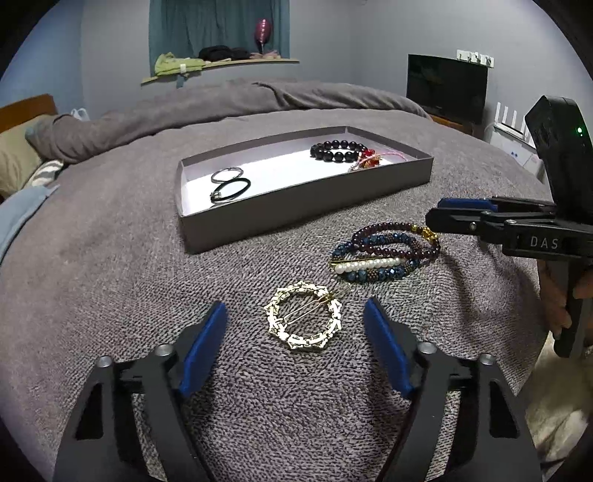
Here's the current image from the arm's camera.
For the round gold hair clip at <278, 323>, the width is 3.9 centimeters.
Between the grey bedspread at <130, 281> and the round gold hair clip at <278, 323>, the one that comes first in depth is the round gold hair clip.
